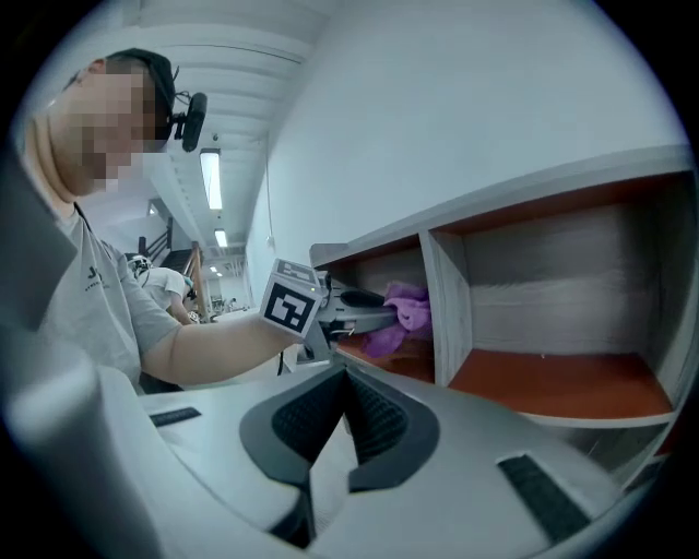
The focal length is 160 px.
(1) Compare the depth of the orange-red floor at 382,361 and the grey upright divider at 447,307. Which is farther?
Solution: The more distant is the orange-red floor.
(2) Compare the depth of point 443,325 and point 374,414. Which is farther?
Solution: The more distant is point 443,325.
(3) Compare the depth of point 276,225 and point 403,213. Which is farther?
Solution: The more distant is point 276,225.
(4) Compare the depth of point 343,133 and point 380,205. Which is farther?
Solution: The more distant is point 343,133.
(5) How far away does point 270,246 sit from the point where this was shot?
Solution: It's about 53.1 in away.
(6) I need the actual distance from the orange-red floor at 382,361 to the grey upright divider at 447,307, not the on-screen one.
Solution: About 6.4 in.
